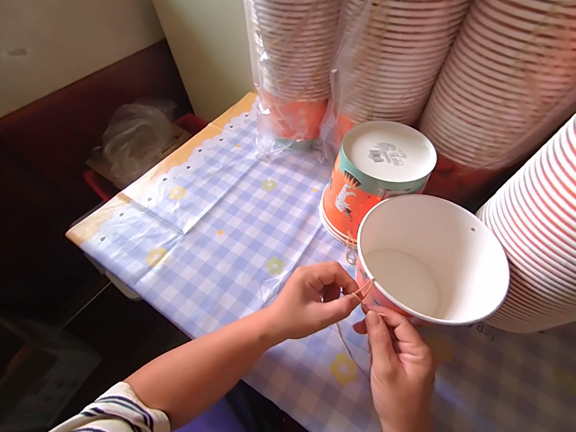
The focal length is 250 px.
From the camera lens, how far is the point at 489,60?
285 mm

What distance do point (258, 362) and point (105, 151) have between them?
779 millimetres

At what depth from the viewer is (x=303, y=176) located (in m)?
0.56

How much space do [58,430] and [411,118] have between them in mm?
599

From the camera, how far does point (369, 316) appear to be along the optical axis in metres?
0.28

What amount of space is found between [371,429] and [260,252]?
0.930 ft

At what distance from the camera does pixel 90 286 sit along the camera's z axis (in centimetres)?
104.6

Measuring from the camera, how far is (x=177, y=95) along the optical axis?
1019 millimetres

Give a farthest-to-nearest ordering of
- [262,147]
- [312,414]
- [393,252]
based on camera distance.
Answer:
[262,147], [393,252], [312,414]

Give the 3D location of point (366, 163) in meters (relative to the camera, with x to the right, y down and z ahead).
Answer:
(0.111, -0.073, 0.360)

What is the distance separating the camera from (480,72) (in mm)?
297

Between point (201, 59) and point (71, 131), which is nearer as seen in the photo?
point (71, 131)

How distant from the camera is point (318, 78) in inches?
18.18

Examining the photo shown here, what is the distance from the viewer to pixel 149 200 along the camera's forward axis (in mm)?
522

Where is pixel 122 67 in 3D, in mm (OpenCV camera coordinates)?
(-554, -495, 850)

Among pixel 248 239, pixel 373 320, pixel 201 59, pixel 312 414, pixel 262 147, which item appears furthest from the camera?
pixel 201 59

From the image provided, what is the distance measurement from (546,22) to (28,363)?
1.30 meters

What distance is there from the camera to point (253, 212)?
50.6 centimetres

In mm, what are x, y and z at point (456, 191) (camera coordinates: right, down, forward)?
(293, -42, 444)

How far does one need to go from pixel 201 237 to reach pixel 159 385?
0.773 ft

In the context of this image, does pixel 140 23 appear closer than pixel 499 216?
No

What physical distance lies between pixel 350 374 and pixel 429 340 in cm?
12.8

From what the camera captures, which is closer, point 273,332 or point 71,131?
point 273,332
